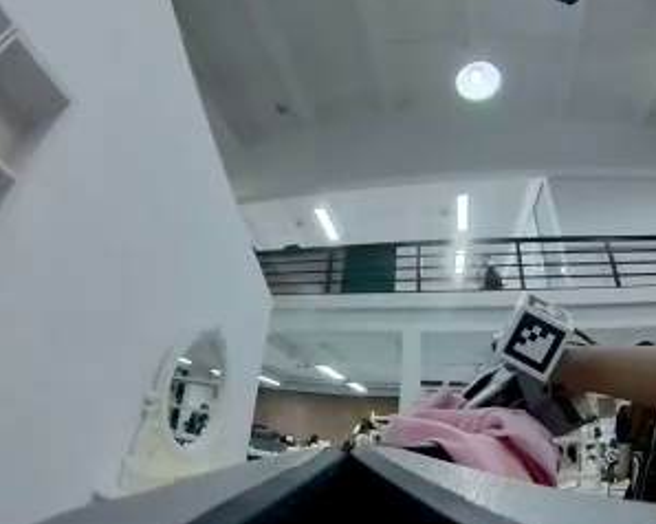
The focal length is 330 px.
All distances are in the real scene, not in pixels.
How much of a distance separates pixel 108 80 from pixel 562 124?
649.3 centimetres

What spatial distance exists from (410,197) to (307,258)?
2.415 m

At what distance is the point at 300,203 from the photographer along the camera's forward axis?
22.433 ft

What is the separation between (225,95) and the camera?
19.641 ft

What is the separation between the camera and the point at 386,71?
5.147 metres

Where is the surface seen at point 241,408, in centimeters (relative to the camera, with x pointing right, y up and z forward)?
(-58.6, -96.8, 207.3)

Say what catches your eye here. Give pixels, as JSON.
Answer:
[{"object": "clothing", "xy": [472, 434]}]

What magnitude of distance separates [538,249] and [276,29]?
5.313m

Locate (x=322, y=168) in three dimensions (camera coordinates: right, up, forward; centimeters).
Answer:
(-11.0, 172.9, 604.9)

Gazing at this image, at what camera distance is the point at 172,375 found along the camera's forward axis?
151.3cm

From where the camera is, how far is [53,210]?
3.292ft

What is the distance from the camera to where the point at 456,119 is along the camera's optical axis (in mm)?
5527

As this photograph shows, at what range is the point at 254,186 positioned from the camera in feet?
21.069

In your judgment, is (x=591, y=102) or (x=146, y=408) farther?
(x=591, y=102)

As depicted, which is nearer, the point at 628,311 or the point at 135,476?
the point at 135,476

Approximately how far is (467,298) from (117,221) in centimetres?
393.1

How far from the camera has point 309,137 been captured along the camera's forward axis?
20.939 ft

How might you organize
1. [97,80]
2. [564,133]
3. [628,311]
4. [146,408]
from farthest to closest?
[564,133] → [628,311] → [146,408] → [97,80]
